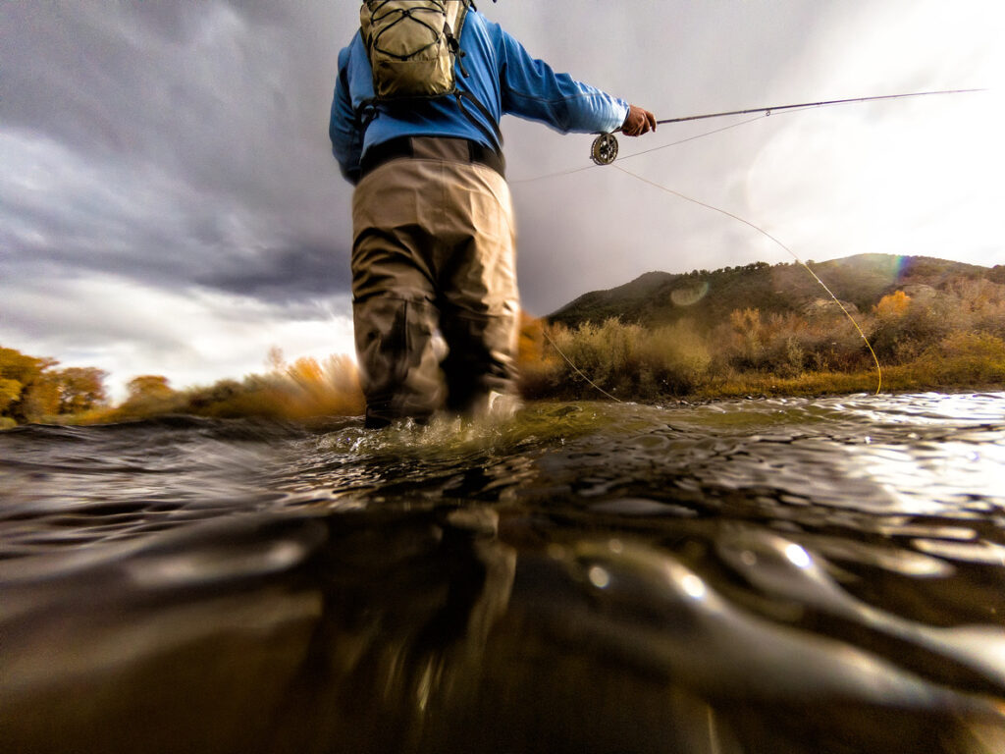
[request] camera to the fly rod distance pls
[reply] 1.71 metres.
